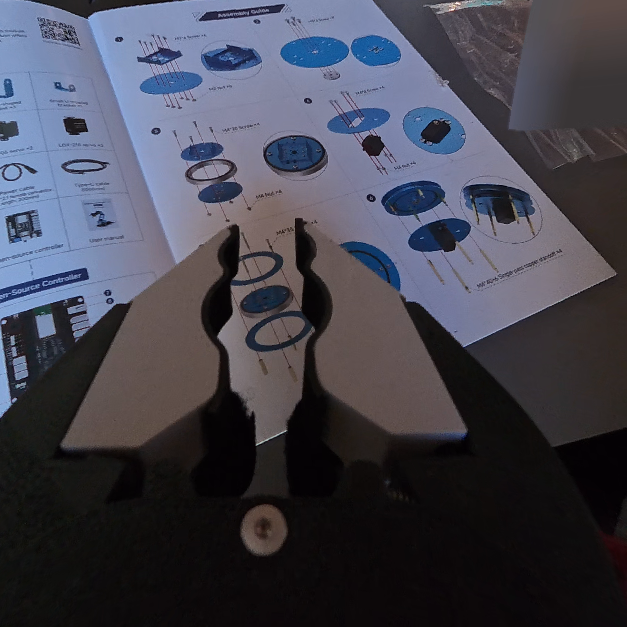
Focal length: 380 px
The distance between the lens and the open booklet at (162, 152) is 190 millimetres.
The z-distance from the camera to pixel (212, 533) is 52 millimetres.
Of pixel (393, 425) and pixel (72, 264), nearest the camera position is pixel (393, 425).
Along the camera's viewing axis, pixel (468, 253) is 207 millimetres out.
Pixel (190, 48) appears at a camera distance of 222 millimetres.
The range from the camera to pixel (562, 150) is 246 millimetres.
